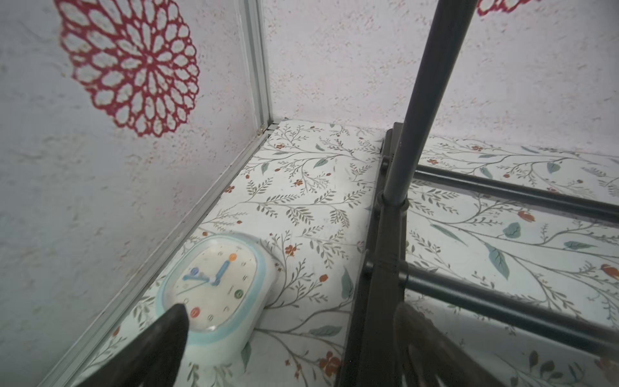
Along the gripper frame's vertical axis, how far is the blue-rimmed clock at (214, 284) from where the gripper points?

7.6 centimeters down

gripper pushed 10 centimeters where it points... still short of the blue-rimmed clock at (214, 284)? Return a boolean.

False

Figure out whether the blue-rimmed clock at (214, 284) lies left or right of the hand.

left

